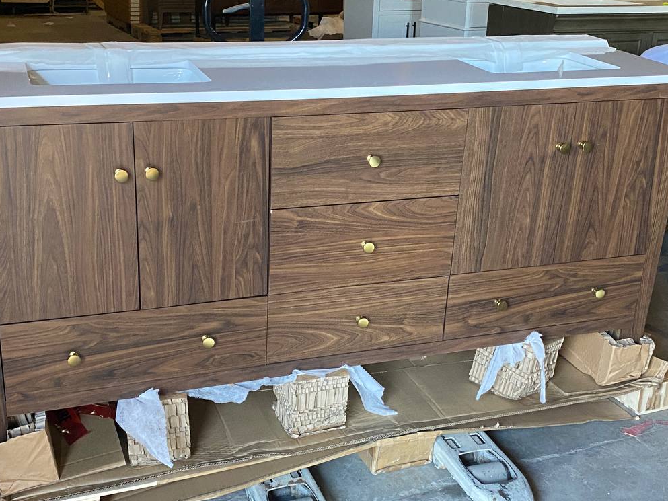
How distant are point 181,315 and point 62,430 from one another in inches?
19.3

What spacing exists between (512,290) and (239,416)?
0.88 meters

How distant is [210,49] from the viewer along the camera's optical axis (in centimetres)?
243

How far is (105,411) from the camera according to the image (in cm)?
225

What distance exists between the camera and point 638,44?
5195 millimetres

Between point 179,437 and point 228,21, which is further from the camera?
point 228,21

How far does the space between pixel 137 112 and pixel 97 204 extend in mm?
230

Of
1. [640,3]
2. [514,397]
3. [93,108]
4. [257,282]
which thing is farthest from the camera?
[640,3]

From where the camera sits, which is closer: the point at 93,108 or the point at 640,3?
the point at 93,108

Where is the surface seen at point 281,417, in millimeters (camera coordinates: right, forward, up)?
(-149, 2292, -475)

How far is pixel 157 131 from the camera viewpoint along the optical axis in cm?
183

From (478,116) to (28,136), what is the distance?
112 centimetres

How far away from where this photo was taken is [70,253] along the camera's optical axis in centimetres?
186

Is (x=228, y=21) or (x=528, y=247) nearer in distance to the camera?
(x=528, y=247)

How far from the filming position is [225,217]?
1978mm

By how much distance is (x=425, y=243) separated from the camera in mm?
2223

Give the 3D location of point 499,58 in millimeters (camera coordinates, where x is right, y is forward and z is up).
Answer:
(533, 2631, 620)

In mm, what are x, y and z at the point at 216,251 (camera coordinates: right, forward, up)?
(-290, 2001, -3)

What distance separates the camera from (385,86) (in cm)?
201

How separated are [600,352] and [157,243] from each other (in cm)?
151

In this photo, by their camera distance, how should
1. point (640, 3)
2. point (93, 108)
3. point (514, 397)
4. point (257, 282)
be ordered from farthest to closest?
point (640, 3), point (514, 397), point (257, 282), point (93, 108)

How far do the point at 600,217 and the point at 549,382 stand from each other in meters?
0.58

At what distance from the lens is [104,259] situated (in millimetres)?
1894
